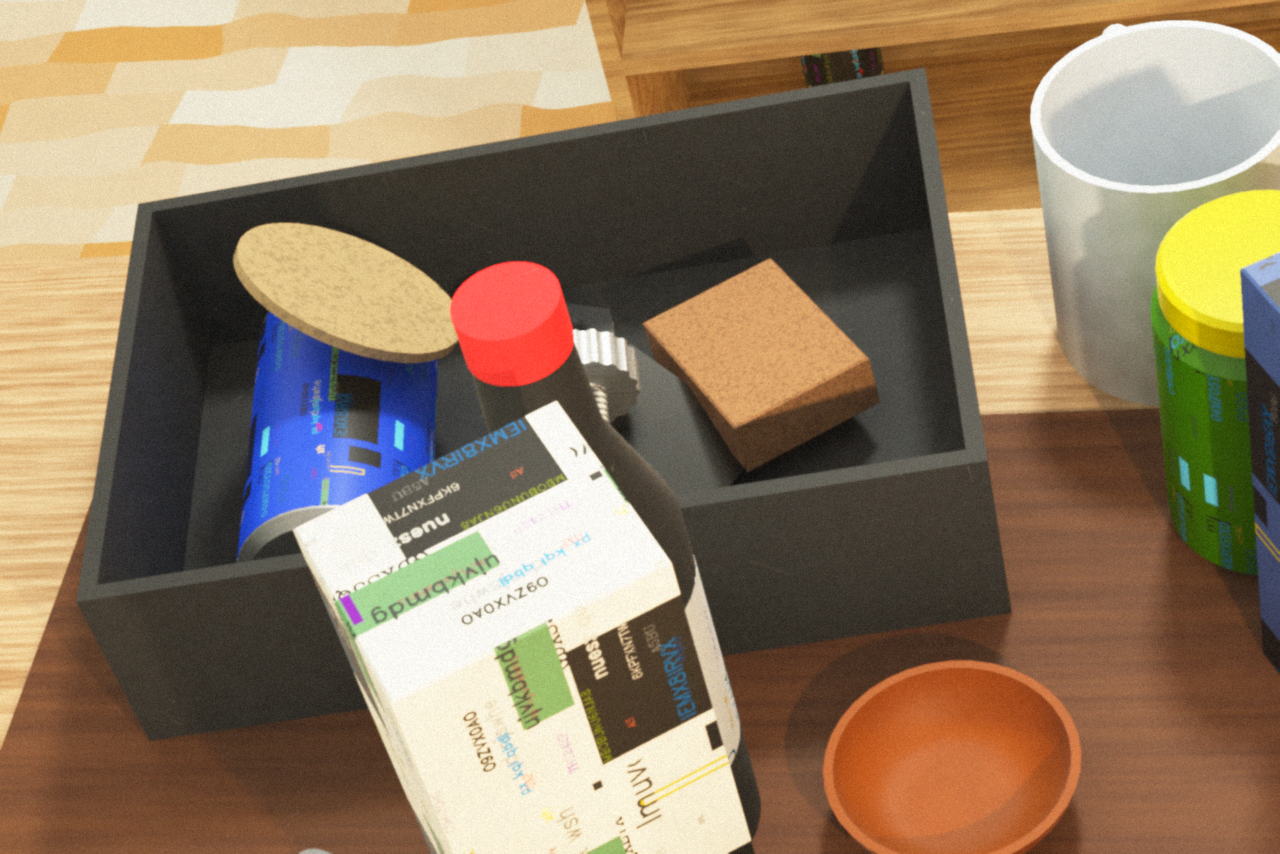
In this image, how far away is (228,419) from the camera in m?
1.063

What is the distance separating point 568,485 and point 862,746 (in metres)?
0.237

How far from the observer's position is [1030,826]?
855mm

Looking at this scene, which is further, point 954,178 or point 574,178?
point 954,178

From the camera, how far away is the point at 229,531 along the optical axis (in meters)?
1.021

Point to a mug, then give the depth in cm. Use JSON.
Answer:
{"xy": [1142, 136], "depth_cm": 100.0}

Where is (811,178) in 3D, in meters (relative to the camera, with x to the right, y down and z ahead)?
(0.064, -0.093, 1.041)

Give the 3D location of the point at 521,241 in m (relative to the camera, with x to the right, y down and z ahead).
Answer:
(-0.045, -0.071, 1.060)

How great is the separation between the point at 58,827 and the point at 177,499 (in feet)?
0.446

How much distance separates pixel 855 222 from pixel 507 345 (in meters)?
0.358

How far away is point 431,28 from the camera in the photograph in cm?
282.5

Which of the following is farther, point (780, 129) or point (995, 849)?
point (780, 129)

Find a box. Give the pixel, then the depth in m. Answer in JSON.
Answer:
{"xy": [763, 363], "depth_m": 0.978}

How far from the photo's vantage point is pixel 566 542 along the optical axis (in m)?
0.667

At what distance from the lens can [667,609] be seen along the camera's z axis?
0.666m

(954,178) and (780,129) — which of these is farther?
(954,178)

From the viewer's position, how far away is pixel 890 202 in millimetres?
1051

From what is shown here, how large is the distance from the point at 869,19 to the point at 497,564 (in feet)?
5.469

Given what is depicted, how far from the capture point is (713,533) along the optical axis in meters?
0.893
